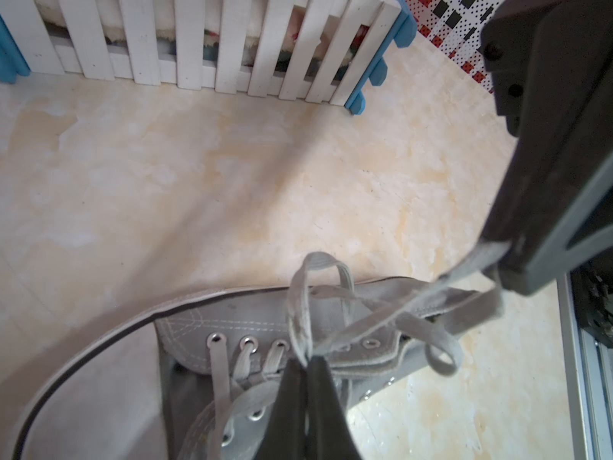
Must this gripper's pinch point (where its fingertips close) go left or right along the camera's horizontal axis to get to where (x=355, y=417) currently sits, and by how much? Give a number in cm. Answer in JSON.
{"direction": "right", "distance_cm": 3.5}

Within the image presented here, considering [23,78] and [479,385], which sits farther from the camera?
[479,385]

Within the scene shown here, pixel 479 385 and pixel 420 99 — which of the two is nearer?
pixel 479 385

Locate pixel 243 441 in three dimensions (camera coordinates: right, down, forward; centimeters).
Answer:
(-3.0, 9.3, 12.2)

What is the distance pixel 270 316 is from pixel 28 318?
126mm

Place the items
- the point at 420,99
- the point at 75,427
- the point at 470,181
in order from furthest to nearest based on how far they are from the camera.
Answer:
the point at 420,99, the point at 470,181, the point at 75,427

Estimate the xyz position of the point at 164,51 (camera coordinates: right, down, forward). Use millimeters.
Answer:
(-112, -131, 200)

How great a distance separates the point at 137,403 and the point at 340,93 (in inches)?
11.50

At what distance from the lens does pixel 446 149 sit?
1.146ft

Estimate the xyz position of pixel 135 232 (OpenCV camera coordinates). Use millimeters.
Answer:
(-112, 1, 168)

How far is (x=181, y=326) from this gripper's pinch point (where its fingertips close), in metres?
0.071

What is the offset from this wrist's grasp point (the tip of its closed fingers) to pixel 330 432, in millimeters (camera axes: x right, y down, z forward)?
(7, -4, -33)

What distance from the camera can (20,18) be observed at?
15.4cm

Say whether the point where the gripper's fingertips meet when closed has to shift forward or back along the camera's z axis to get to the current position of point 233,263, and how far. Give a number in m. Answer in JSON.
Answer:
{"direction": "forward", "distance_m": 0.090}

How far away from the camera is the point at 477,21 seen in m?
0.472

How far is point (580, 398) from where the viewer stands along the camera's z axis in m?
0.268

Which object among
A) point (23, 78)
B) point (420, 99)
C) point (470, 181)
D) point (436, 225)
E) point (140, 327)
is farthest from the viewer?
point (420, 99)

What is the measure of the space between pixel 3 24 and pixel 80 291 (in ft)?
0.527

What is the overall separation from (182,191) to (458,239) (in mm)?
283

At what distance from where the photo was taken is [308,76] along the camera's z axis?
0.854ft

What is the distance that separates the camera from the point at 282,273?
19.8 centimetres

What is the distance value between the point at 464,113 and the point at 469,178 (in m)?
0.131

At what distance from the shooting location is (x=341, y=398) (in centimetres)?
13.8

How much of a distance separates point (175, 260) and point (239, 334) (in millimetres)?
71

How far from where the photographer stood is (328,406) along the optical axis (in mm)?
71

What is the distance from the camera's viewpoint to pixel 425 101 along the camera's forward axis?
14.82 inches
